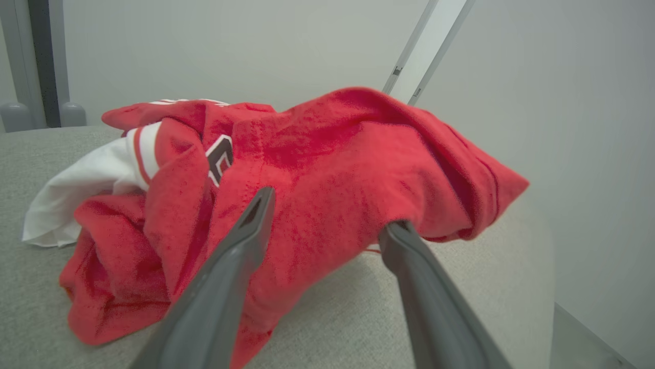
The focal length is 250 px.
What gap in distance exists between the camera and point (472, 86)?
0.78 m

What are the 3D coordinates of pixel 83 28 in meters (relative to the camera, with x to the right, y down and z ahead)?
(-0.411, -0.261, 0.401)

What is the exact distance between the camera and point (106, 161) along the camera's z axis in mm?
126

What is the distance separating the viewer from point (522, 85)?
0.68m

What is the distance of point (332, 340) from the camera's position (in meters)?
0.17

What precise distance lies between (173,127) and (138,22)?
491 mm

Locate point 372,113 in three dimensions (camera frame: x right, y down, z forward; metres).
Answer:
(0.022, -0.033, 0.118)

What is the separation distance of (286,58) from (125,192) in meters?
0.68

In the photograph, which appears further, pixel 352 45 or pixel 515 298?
pixel 352 45

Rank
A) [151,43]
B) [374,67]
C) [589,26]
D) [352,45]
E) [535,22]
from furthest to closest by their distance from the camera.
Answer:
[374,67] → [352,45] → [535,22] → [589,26] → [151,43]

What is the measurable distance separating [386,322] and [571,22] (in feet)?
2.79

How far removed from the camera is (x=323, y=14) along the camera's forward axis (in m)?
0.69

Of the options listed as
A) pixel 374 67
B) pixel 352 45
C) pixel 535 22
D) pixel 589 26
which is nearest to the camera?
pixel 589 26

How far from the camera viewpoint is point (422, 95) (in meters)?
0.99

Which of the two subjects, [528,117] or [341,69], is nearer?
[528,117]

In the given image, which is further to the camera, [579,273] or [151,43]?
[579,273]

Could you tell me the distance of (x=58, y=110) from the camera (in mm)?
444

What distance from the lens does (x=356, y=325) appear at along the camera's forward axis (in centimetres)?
18.3

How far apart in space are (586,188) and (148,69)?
43.80 inches

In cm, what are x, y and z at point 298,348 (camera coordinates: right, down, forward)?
(-1.7, 10.6, 15.7)

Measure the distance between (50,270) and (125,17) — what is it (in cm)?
48.5

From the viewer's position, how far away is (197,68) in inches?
22.33

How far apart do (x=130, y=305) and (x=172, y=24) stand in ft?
1.80
